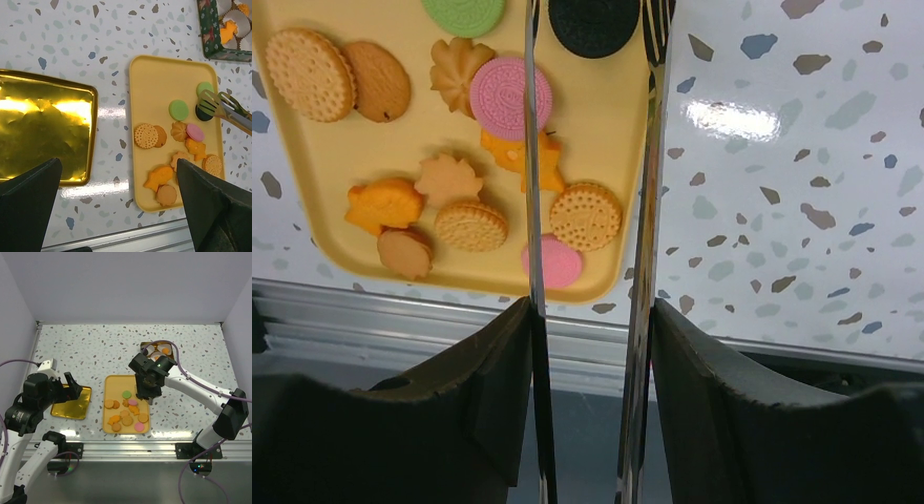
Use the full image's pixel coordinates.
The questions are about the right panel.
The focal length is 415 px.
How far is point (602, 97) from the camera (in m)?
0.238
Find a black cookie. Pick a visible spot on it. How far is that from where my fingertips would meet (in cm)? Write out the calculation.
Where the fingertips would meet: at (592, 308), depth ≈ 14.9 cm
Black cookie: at (593, 27), depth ≈ 20.7 cm
Forward = object depth − fingertip depth = 20.7 − 14.9 = 5.8 cm
Right of the fingertips ≈ 0.0 cm
Down from the fingertips ≈ -13.5 cm
Distance = √(forward² + right² + down²) = √(5.8² + 0.0² + (-13.5)²) = 14.7 cm
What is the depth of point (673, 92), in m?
0.238
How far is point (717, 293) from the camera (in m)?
0.324
